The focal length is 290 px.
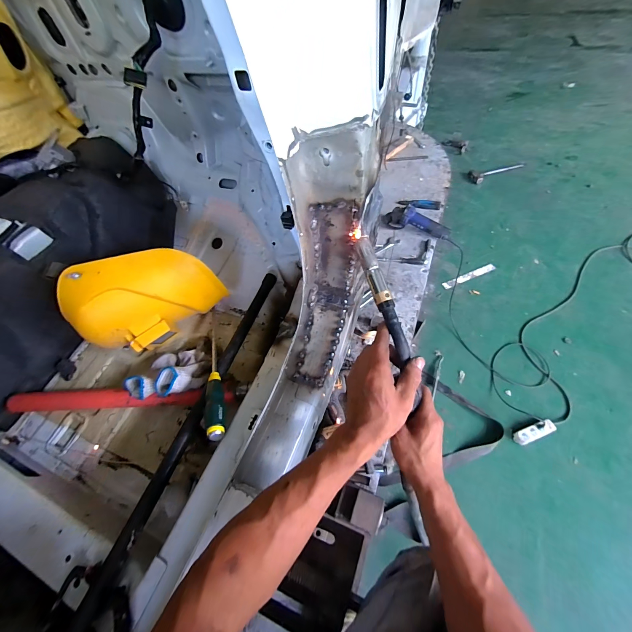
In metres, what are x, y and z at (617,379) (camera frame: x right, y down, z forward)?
(1.473, 0.309, 1.407)

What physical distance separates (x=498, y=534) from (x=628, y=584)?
397mm

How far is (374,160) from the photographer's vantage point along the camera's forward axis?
37.4 centimetres

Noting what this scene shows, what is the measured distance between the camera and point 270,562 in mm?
294

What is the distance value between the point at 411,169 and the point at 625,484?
1716 millimetres

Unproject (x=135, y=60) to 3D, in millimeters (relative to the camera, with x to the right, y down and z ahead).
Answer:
(-333, -470, 531)

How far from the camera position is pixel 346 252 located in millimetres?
445

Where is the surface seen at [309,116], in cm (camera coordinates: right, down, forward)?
(-0.6, -21.0, 30.5)

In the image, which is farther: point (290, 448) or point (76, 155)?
point (76, 155)

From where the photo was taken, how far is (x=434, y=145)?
1754 mm

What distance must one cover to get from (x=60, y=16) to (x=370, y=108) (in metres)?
0.879

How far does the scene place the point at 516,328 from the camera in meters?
1.584

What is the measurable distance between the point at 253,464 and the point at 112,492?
330mm

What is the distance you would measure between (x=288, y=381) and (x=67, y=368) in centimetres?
57.8

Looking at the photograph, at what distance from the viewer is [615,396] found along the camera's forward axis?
4.431ft

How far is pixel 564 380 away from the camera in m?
1.394

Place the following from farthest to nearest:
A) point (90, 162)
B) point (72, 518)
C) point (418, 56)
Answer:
1. point (418, 56)
2. point (90, 162)
3. point (72, 518)

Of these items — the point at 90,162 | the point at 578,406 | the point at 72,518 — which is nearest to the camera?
the point at 72,518

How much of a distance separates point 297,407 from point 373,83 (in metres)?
0.439

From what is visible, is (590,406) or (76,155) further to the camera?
(590,406)

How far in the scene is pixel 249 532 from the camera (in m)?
0.297

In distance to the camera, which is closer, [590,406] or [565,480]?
[565,480]

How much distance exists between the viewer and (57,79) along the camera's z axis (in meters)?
0.810
